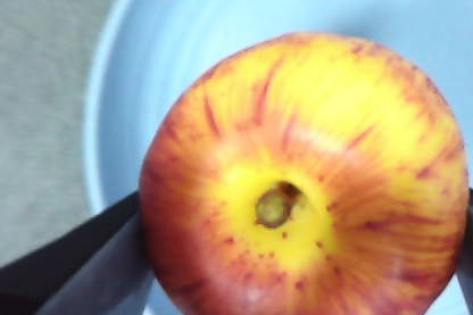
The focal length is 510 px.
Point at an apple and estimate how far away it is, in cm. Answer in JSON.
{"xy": [304, 191], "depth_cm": 9.3}
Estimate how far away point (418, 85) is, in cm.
9.8
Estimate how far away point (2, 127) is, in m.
0.191
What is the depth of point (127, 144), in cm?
18.8
